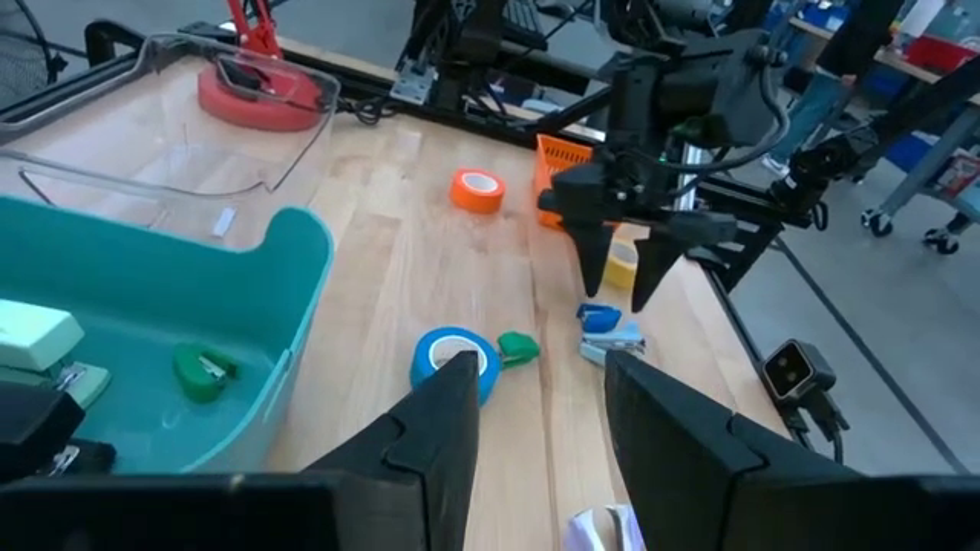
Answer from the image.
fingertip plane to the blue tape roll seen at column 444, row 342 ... 23 centimeters.
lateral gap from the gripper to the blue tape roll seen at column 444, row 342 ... 5 centimeters left.
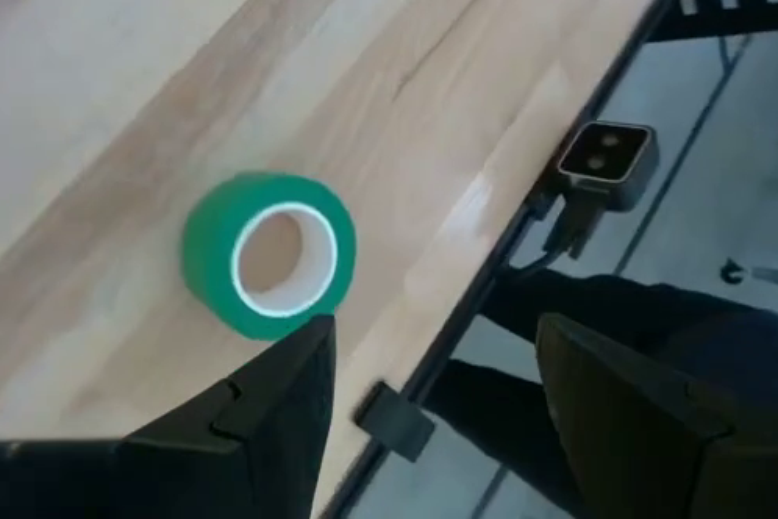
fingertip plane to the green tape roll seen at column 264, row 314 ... 6 centimeters.
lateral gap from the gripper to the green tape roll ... 5 centimeters left.
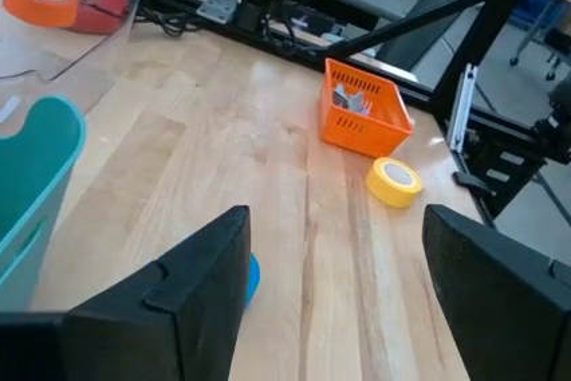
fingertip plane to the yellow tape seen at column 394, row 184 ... 33 centimeters.
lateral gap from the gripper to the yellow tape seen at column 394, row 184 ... 10 centimeters right.
